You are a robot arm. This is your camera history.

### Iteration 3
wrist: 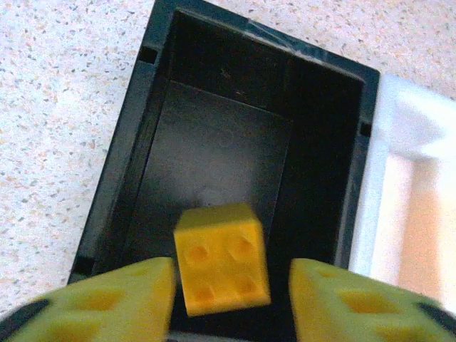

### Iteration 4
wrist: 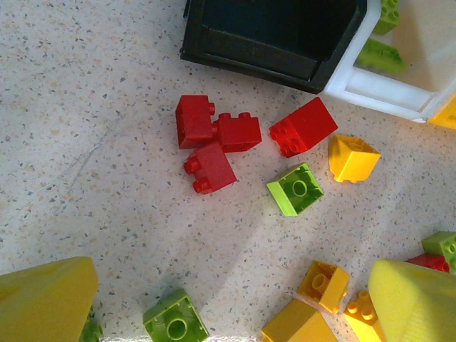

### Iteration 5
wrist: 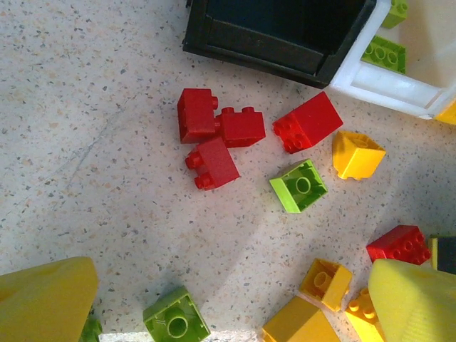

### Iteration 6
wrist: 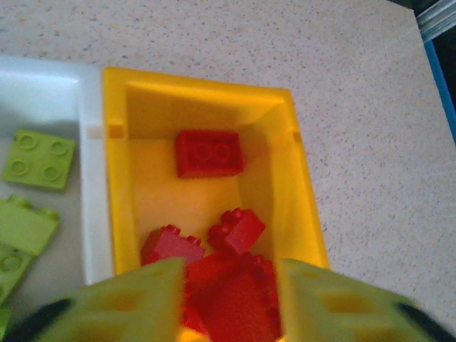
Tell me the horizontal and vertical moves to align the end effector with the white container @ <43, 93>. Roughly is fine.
left: 92 millimetres; up: 46 millimetres
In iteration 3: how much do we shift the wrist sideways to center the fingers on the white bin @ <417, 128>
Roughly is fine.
right: 121 millimetres
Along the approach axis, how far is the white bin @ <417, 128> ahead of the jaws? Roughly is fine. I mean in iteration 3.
109 millimetres
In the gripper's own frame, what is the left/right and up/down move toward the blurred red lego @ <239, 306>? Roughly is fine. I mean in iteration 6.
right: 4 millimetres; down: 68 millimetres
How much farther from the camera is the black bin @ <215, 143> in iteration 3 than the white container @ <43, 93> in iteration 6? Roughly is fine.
68 millimetres
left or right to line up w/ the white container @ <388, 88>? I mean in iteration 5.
right
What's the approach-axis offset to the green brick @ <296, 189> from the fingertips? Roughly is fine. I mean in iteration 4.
128 millimetres
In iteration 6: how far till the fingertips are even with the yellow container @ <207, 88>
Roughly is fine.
95 millimetres
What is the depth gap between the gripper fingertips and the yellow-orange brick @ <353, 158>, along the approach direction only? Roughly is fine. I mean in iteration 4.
149 millimetres
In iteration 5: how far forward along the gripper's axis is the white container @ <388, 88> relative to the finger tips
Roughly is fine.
178 millimetres
